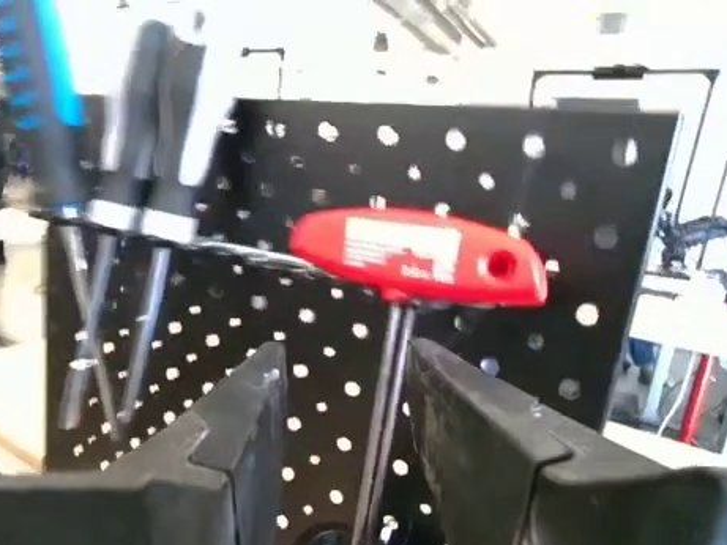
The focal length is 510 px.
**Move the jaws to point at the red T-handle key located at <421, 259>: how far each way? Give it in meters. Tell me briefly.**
0.027 m to the right and 0.010 m up should do it.

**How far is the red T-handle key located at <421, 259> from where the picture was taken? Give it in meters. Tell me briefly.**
It's roughly 0.146 m from the lens.

